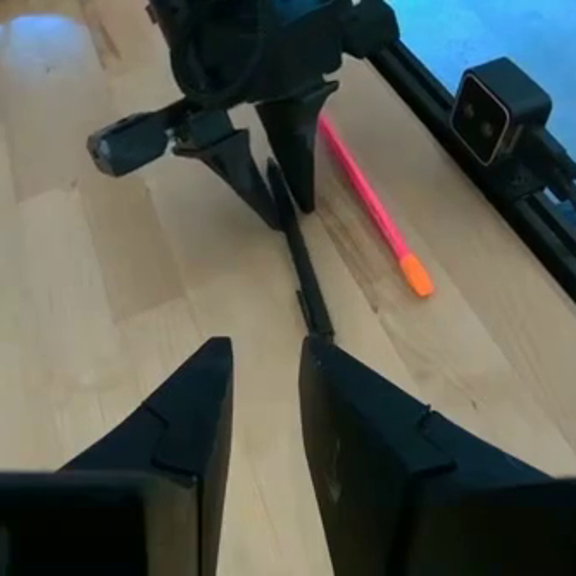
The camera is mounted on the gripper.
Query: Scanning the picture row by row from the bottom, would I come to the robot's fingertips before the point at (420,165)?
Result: yes
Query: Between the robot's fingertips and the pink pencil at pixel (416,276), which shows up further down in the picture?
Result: the robot's fingertips
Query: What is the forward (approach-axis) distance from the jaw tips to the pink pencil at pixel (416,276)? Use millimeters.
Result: approximately 195 millimeters
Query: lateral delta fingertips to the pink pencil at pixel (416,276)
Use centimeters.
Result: 10.0 centimeters right
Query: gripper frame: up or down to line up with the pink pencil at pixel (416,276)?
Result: down
